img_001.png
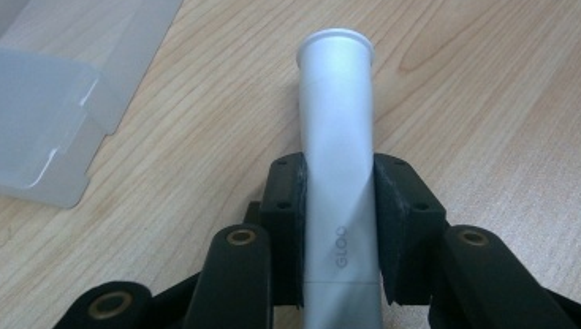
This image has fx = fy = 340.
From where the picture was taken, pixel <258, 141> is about 0.124 m away.
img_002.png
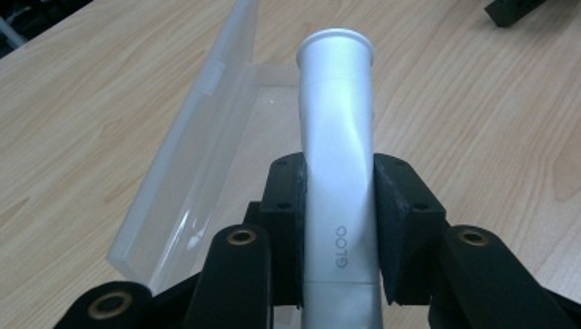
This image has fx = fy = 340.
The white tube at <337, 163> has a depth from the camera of 0.096 m.
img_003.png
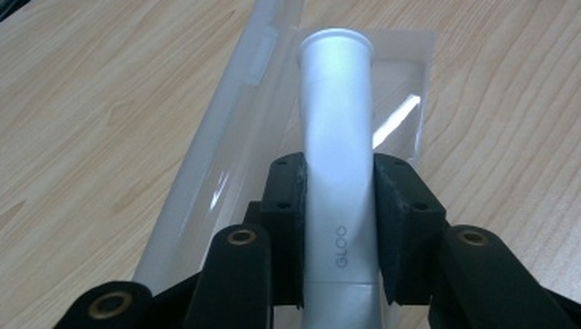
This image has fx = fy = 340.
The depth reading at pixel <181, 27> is 0.248 m.
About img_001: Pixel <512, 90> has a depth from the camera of 0.129 m.
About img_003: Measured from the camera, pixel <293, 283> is 0.081 m away.
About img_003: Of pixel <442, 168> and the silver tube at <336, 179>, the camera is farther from pixel <442, 168>.
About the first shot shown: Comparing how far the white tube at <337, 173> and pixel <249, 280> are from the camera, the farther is the white tube at <337, 173>.
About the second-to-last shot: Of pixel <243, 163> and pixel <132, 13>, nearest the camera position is pixel <243, 163>.
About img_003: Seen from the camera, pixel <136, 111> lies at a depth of 0.218 m.
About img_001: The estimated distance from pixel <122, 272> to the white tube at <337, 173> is 0.074 m.
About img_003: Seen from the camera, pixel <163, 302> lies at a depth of 0.067 m.
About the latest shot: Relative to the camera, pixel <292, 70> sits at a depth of 0.194 m.
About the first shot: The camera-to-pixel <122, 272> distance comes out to 0.107 m.
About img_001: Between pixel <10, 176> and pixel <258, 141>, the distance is 0.073 m.
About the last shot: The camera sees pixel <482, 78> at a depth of 0.170 m.
